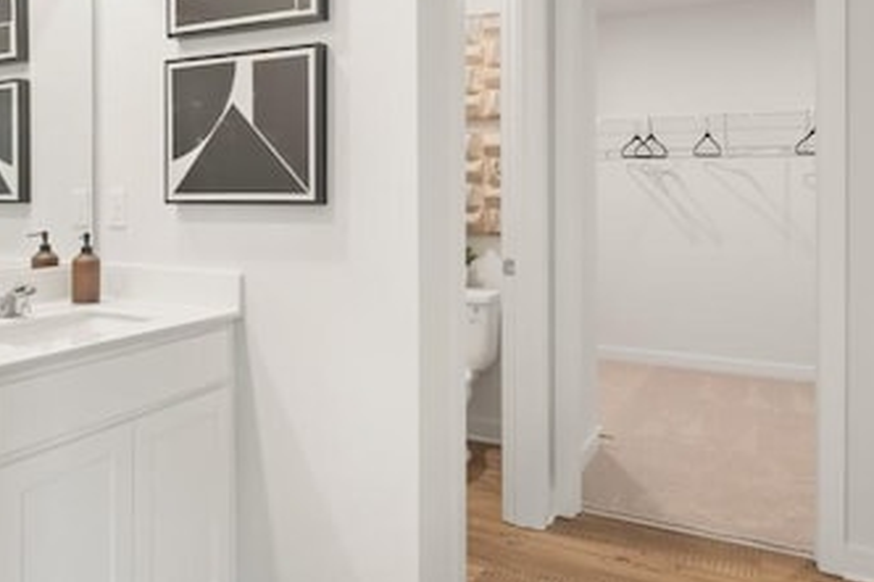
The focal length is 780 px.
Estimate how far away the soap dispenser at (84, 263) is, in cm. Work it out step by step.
Opposite edges: (85, 231), (85, 304)
True size ≈ 21.9 cm
Size in the image = 304 - 231 = 73 px
Distance from the camera = focal length · true size / size in the image = 780 · 21.9 / 73 = 234.0 cm
